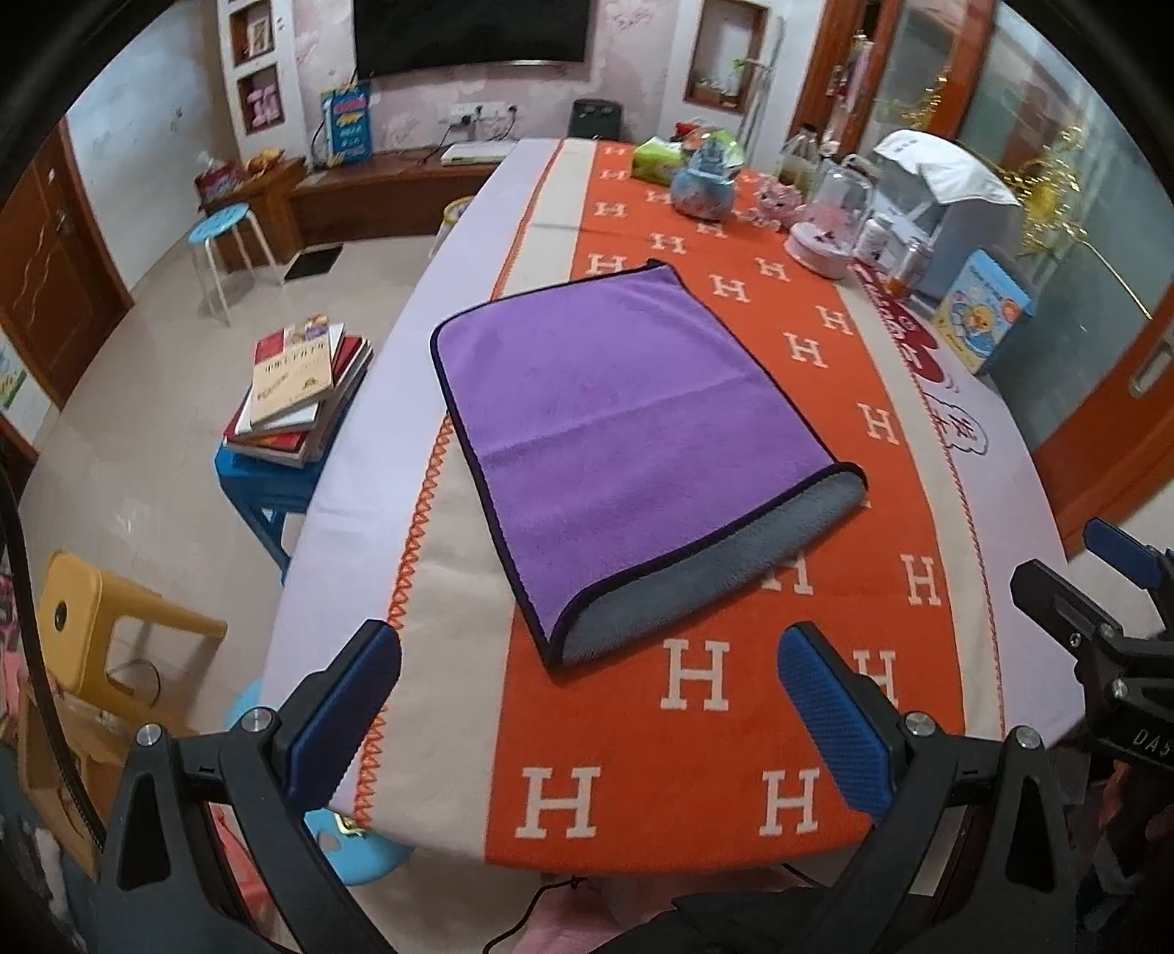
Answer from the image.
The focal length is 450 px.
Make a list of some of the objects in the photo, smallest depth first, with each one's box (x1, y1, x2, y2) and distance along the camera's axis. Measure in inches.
1. orange table runner: [355, 142, 1002, 873]; 9.5 in
2. purple towel: [432, 263, 866, 667]; 13.2 in
3. clear plastic jar: [805, 163, 874, 256]; 18.9 in
4. blue teapot: [670, 135, 737, 221]; 21.3 in
5. book: [235, 324, 361, 437]; 22.4 in
6. pink plush toy: [756, 180, 803, 228]; 22.5 in
7. book: [250, 315, 333, 423]; 23.6 in
8. green tissue pack: [631, 136, 685, 186]; 24.0 in
9. blue plastic stool: [214, 393, 354, 583]; 25.1 in

